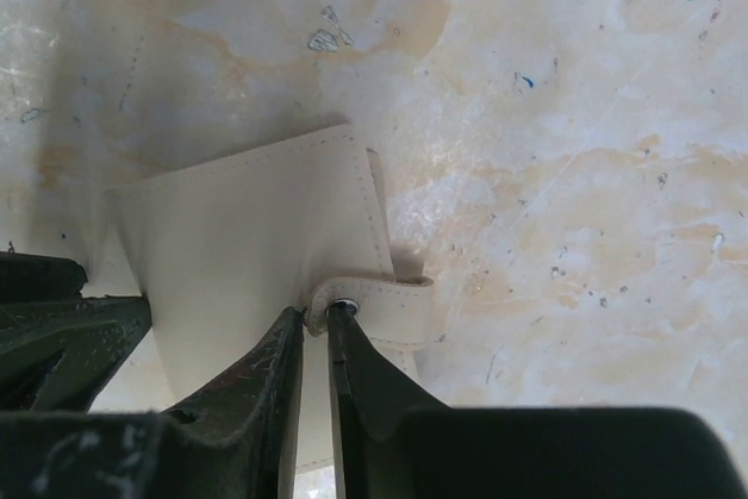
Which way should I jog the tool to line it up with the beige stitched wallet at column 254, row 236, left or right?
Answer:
left
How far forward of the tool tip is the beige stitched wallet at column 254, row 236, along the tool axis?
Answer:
28 mm
